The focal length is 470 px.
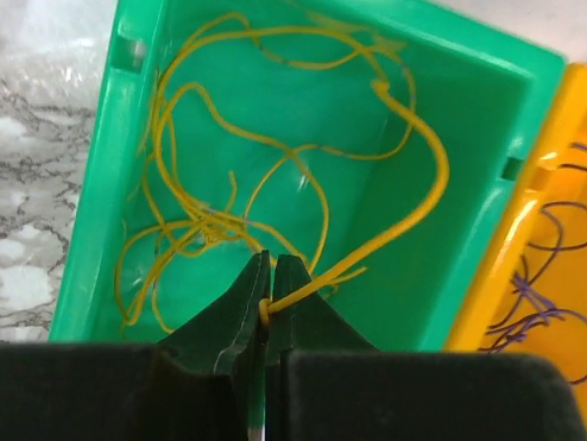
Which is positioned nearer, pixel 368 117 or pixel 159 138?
pixel 159 138

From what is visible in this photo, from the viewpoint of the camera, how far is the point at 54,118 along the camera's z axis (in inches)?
6.98

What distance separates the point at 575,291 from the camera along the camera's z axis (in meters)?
0.231

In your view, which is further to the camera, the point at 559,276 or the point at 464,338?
the point at 559,276

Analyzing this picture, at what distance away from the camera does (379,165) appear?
8.10 inches

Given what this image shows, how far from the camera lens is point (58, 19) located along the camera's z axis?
0.545ft

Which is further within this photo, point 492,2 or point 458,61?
point 492,2

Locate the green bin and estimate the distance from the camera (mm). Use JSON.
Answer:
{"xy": [111, 180], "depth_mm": 113}

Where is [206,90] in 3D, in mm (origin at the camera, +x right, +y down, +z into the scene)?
(-35, -51, 183)

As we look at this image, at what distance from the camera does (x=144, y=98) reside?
0.357ft

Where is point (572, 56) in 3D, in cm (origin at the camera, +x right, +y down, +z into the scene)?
(13.4, -7.9, 21.8)

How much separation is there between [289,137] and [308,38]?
0.133 ft

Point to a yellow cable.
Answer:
[441,169]

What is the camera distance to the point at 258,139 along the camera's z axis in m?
0.192

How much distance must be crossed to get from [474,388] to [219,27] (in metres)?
0.170

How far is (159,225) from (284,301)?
111 mm

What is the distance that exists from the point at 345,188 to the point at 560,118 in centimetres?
9.6

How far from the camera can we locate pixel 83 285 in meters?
0.121

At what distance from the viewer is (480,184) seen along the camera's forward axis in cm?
14.1
